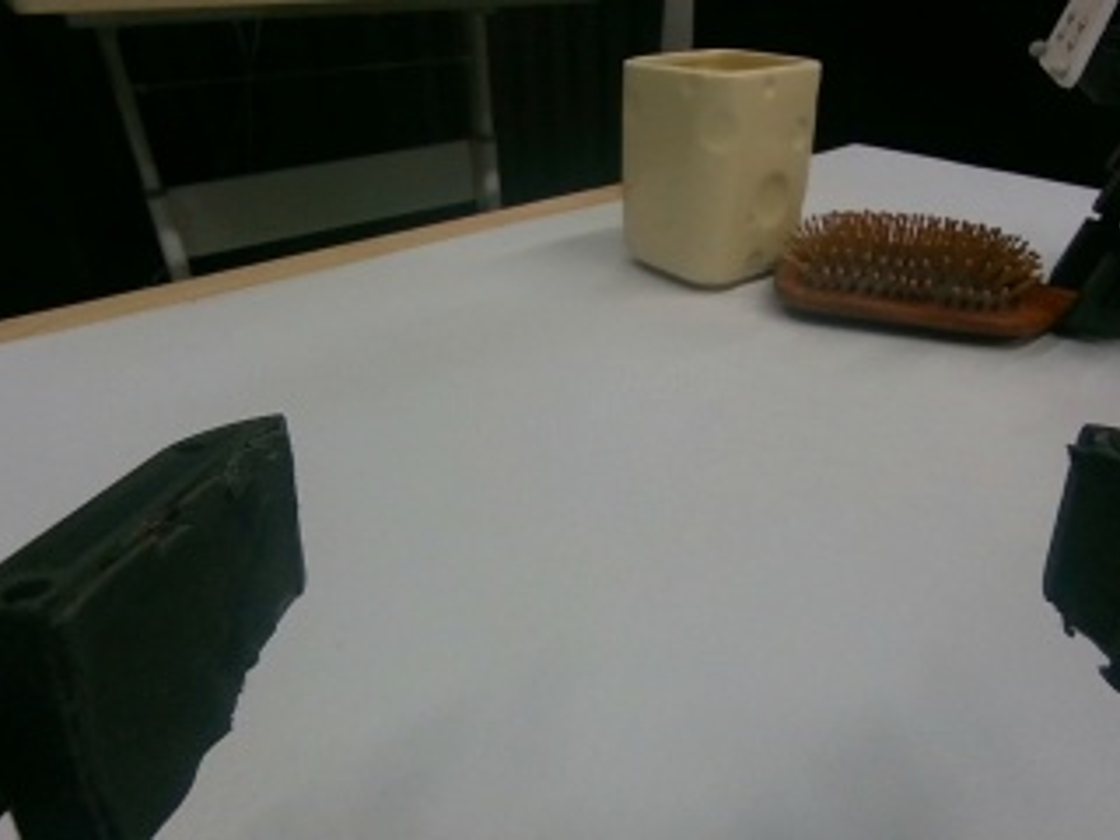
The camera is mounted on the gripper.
Quick check: width of the cup seen at (719, 162)? (Unit: centimetres) Tell me briefly. Answer: roughly 10 centimetres
What depth would a depth sensor at the camera report for the hairbrush seen at (981, 278)? (Unit: centimetres) Answer in a sentence. Answer: I'd estimate 36 centimetres.
How far is the cup seen at (719, 162) from me, looking through this camera? (Unit: centimetres) Answer in a sentence. Answer: It's about 37 centimetres away.
